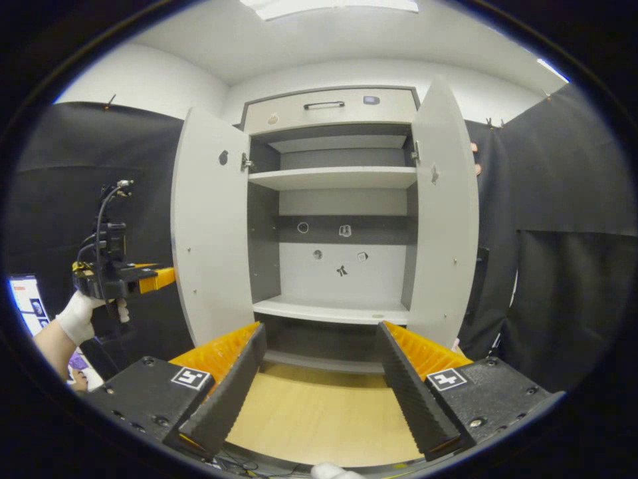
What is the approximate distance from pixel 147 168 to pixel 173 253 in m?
0.925

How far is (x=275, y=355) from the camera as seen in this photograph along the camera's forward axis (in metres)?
0.691

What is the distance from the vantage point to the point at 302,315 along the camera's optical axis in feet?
2.053

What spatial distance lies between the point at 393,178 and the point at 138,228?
4.016 ft

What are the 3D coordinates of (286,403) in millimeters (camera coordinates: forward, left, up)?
(543, 117, -666)

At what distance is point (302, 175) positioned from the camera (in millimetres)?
562

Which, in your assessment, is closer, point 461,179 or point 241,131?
point 461,179

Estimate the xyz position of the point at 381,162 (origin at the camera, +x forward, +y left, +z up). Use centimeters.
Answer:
(76.4, -24.6, 34.4)

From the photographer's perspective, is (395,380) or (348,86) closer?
(395,380)

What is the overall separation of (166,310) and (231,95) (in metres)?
1.822

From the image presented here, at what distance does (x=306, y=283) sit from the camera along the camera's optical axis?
0.939 meters

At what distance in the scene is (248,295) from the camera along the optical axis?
611 millimetres

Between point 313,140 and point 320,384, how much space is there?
1.037 meters

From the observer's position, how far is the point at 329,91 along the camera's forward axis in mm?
510

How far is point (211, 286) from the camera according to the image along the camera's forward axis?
1.446 ft

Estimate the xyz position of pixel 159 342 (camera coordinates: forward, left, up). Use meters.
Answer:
(0.864, 0.958, -0.689)

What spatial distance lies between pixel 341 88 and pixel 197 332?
2.771ft

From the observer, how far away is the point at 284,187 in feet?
2.599

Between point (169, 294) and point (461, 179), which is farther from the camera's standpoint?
point (169, 294)

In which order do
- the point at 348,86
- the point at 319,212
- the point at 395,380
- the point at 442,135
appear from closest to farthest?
the point at 395,380, the point at 442,135, the point at 348,86, the point at 319,212

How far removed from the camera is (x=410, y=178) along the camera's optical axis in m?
0.553

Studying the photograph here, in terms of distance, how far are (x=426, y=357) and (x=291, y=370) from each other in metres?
0.891

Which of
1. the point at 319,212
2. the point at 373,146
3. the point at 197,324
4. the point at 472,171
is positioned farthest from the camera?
the point at 319,212
